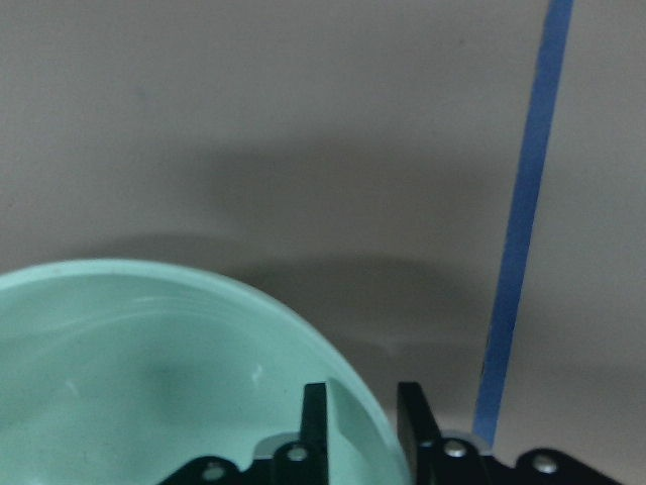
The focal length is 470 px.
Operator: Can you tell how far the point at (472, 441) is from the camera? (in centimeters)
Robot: 11.5 centimeters
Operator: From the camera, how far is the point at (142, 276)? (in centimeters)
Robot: 17.0 centimeters
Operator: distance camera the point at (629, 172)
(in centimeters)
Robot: 17.5 centimeters
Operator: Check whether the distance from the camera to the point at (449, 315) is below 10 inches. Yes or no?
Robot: Yes
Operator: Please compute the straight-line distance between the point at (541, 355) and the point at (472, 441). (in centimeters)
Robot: 8.2 centimeters
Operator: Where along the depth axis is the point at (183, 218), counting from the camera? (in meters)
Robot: 0.171 meters
